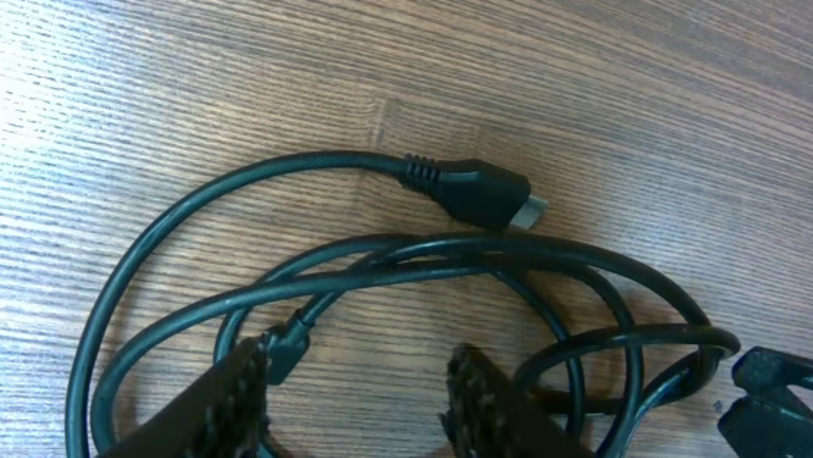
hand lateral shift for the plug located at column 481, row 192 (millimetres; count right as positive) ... 39
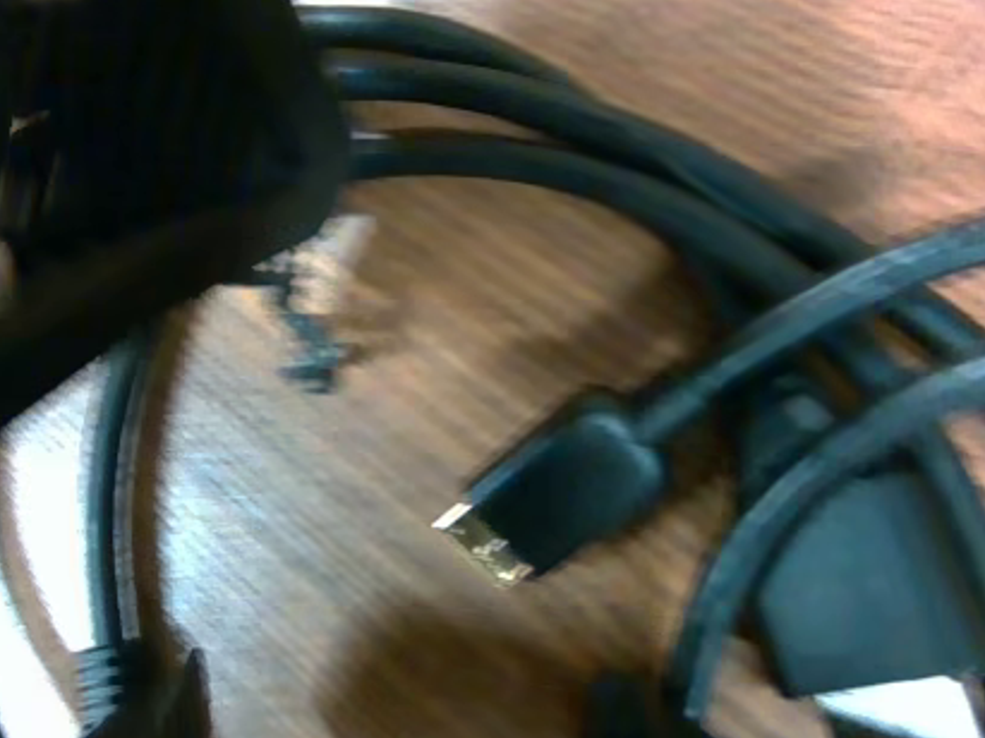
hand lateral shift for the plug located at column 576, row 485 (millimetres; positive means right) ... 20
